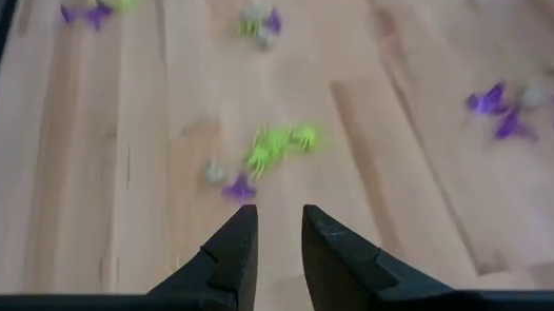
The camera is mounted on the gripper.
Prompt: Is the lime-green spider near x=305, y=138's width bigger than 1 cm?
Response: Yes.

Prompt: What's the camera's distance to the lime-green spider near x=305, y=138? Round it. Tell me briefly.
Response: About 24 cm.

